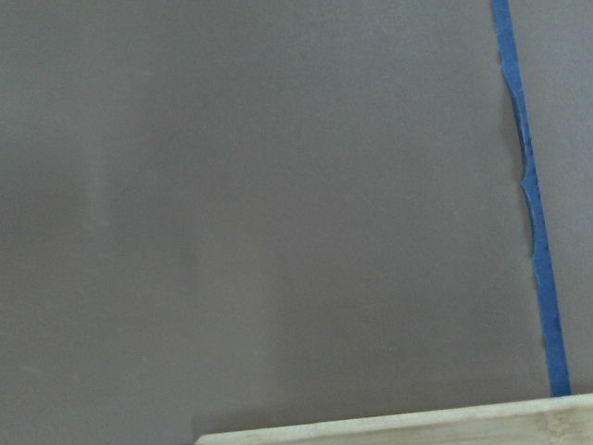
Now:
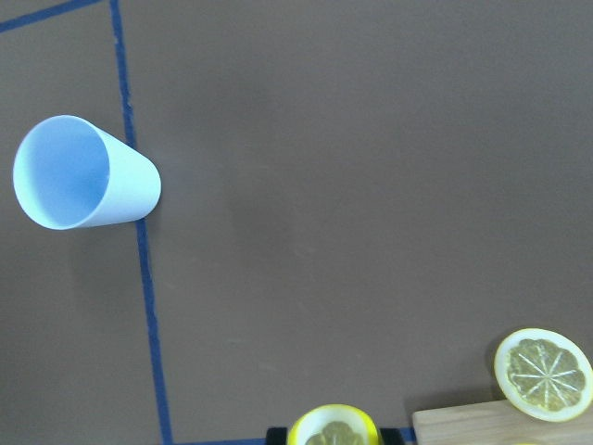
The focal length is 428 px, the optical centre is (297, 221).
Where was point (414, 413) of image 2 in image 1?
[201, 437]
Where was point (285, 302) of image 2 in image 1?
[66, 287]
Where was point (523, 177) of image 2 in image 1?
[360, 152]
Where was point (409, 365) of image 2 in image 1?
[207, 375]
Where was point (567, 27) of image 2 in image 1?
out of view
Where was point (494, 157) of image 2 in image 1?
[330, 126]
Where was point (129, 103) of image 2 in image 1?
out of view
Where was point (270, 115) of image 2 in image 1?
[78, 56]
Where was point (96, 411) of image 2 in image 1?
out of view
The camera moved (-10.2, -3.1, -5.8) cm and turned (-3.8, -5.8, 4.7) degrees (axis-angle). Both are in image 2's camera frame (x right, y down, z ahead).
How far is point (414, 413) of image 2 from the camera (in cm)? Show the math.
Match in image 1: (201, 437)
Lens distortion: small
Corrected for the turn = (201, 437) rotated by (3.8, 5.8, -4.7) degrees = (264, 405)
Shift in x = 264 - 414 = -150 px
Pixels from centre = 264 - 297 = -33 px
Depth = (focal length · move right - pixels from centre · move ahead) / shift = (428 · (-10.2) - (-33) · (-5.8)) / (-150) = (-4365.6 - 191.4) / (-150) = -4557 / (-150) = 30.4 cm
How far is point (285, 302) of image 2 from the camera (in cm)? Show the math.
Match in image 1: (66, 287)
Lens distortion: small
Corrected for the turn = (66, 287) rotated by (3.8, 5.8, -4.7) degrees = (126, 272)
Shift in x = 126 - 285 = -159 px
Pixels from centre = 126 - 297 = -171 px
Depth = (focal length · move right - pixels from centre · move ahead) / shift = (428 · (-10.2) - (-171) · (-5.8)) / (-159) = (-4365.6 - 991.8) / (-159) = -5357.4 / (-159) = 33.7 cm
